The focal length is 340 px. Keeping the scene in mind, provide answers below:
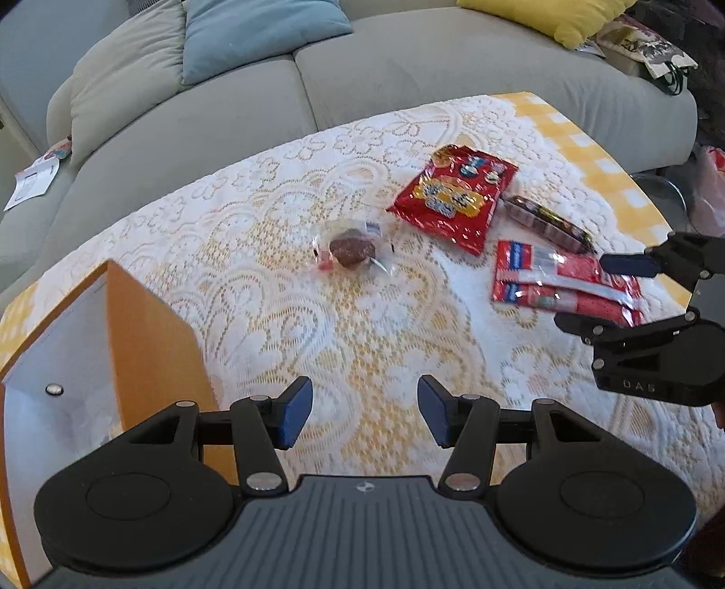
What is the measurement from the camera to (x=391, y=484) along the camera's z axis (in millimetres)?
61

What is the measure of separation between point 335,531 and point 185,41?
101.3 centimetres

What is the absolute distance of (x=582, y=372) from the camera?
205mm

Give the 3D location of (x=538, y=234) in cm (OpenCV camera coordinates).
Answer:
(15.3, -6.1, 26.6)

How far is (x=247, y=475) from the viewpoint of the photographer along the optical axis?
0.062m

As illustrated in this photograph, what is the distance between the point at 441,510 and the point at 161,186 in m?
0.557

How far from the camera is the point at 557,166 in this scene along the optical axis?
12.01 inches

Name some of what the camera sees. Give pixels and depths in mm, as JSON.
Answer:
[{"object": "orange box", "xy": [150, 344], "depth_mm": 189}]

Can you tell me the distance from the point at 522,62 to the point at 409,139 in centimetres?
34.7

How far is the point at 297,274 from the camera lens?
0.952 ft

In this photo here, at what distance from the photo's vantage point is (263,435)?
0.079 metres

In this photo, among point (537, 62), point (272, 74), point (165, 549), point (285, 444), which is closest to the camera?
point (165, 549)

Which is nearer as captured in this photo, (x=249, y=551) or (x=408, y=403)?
(x=249, y=551)

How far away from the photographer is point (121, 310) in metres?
0.173

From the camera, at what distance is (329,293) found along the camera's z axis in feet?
0.904

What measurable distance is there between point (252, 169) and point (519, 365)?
371 mm

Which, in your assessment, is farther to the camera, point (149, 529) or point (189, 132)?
point (189, 132)

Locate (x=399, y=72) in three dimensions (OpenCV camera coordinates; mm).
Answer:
(58, -382, 461)
